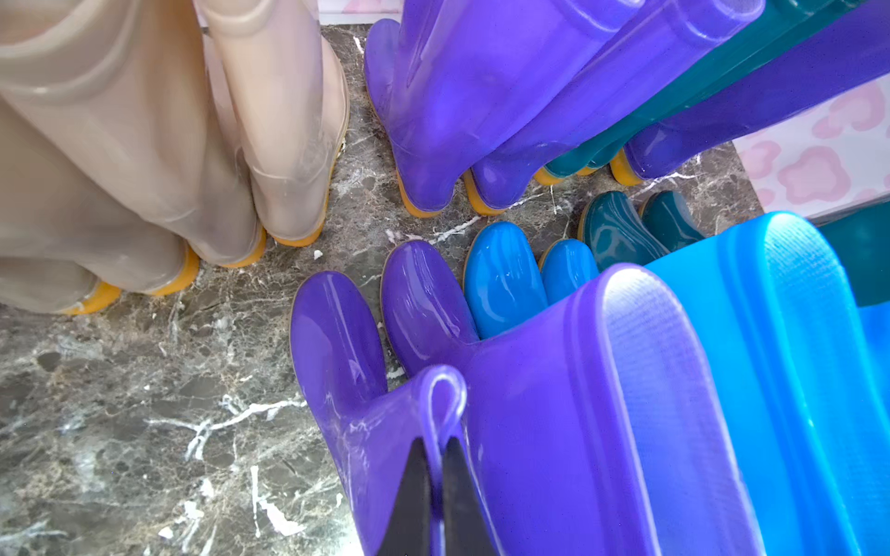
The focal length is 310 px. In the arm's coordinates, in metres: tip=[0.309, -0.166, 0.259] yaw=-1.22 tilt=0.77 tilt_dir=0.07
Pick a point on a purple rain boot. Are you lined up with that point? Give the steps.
Purple rain boot: pixel (465, 70)
Where the gripper would land if lowered straight down: (374, 392)
Gap right in the image ≈ 0.034 m
Gap up in the image ≈ 0.197 m
Image right, in the arm's axes = (cos(yaw), sin(yaw)) = (cos(-1.22), sin(-1.22)) = (0.344, -0.939)
Image up, in the arm's axes = (-sin(yaw), cos(yaw)) = (0.939, 0.344)
Move = gap right × image right + gap up × image up = 0.034 × (0.344, -0.939) + 0.197 × (0.939, 0.344) = (0.197, 0.036) m
Goal = tip + move = (0.309, -0.166) + (0.197, 0.036) = (0.506, -0.130) m
Length of the move = √(0.197² + 0.036²) = 0.200 m
Lined up (within 0.02 m)? 0.200 ≥ 0.02, so no
